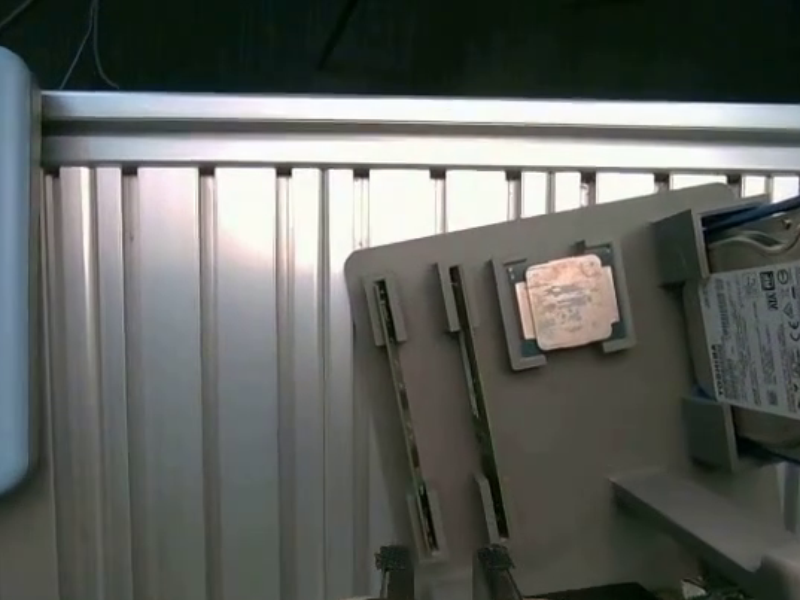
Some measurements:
Looking at the picture, what's the actual width of the square silver processor chip? [inches] Return JSON.
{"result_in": 1.7}
What is the depth value of the square silver processor chip? [inches] Return JSON.
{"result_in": 11.4}
